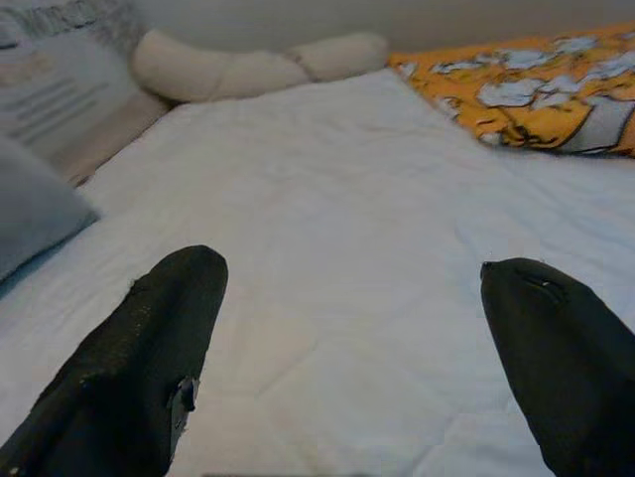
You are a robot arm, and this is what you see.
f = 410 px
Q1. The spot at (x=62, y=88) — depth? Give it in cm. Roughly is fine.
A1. It's 85 cm away.

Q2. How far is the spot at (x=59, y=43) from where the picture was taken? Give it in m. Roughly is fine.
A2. Close to 0.88 m.

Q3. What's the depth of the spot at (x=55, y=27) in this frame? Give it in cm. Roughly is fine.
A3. Maybe 89 cm.

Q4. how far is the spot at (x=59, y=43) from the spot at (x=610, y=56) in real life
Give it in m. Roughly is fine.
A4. Approximately 1.24 m.

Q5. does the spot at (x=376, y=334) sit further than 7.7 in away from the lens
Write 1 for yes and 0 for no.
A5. 1

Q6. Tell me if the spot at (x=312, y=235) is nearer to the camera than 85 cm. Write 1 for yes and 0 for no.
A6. 1

